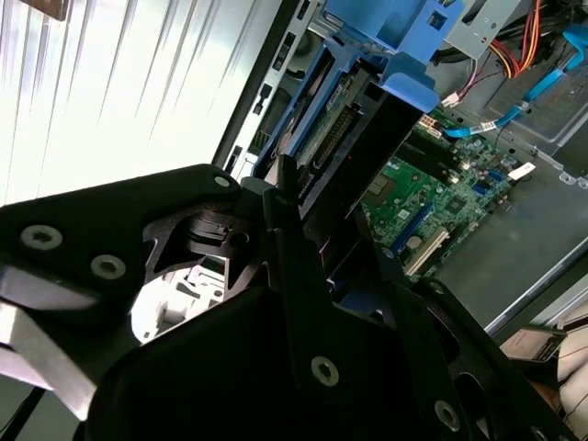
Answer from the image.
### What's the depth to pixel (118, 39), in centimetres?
Approx. 40.2 centimetres

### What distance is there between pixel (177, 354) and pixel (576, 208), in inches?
Approx. 17.1 inches

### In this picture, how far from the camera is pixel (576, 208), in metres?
Approx. 0.366 metres

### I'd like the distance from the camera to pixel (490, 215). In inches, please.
Approx. 19.1 inches

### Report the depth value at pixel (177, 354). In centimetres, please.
Approx. 6.4 centimetres

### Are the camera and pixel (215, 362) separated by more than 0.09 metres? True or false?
False

